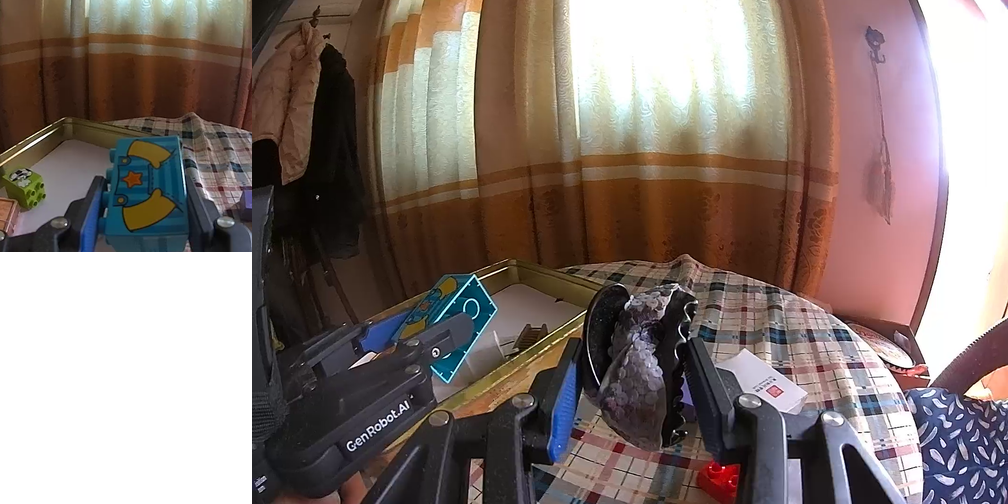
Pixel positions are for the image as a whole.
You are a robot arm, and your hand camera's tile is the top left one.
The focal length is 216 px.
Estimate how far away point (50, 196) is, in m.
0.23
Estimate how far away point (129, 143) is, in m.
0.13
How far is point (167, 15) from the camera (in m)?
0.65
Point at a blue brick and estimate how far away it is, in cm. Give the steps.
Position in the image: (148, 196)
Endpoints: (102, 195), (187, 194)
Apparent size = √((187 − 102)² + (195 − 194)²) = 85 px
Real size ≈ 4.2 cm
Distance = focal length × real size ÷ apparent size = 216 × 4.2 ÷ 85 = 10.7 cm
